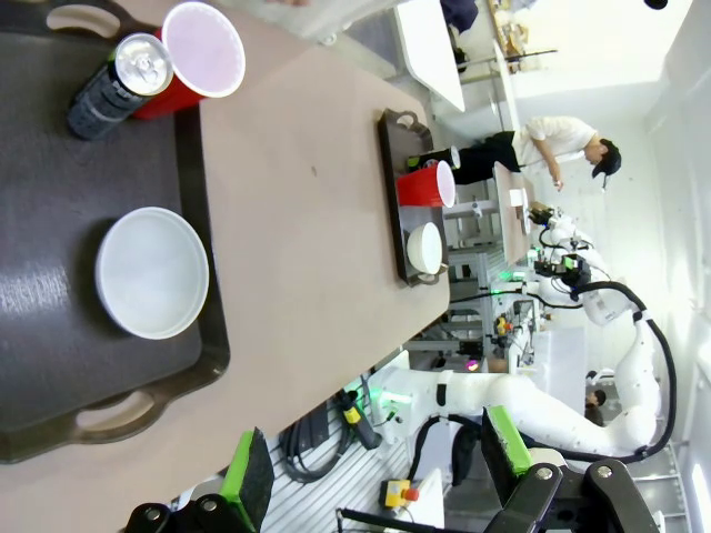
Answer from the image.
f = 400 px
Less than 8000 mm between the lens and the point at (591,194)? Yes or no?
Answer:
Yes
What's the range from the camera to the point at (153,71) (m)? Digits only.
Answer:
0.247
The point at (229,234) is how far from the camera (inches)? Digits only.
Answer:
18.7
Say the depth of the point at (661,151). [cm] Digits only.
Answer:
390.2
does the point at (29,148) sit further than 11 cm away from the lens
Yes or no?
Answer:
Yes
